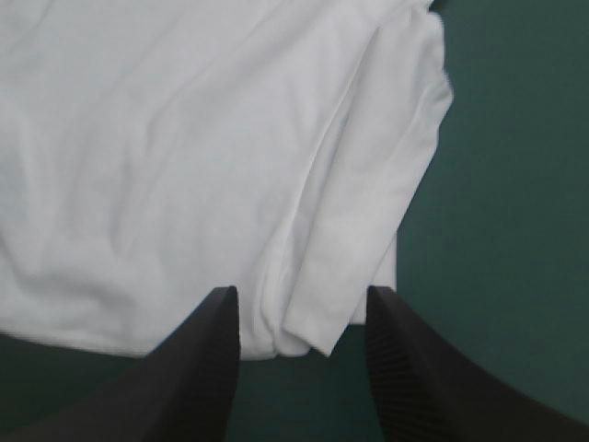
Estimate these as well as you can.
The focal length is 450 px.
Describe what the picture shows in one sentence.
A wrinkled white garment or cloth lies on a dark green surface, with two black gripper fingers reaching in from the bottom edge.
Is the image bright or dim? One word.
Dim
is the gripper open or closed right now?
Open, fingers apart
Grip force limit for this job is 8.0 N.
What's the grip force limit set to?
8.0 N
Relative to the camera, is point (558,317) nearer than point (204,364)? Yes or no?
No
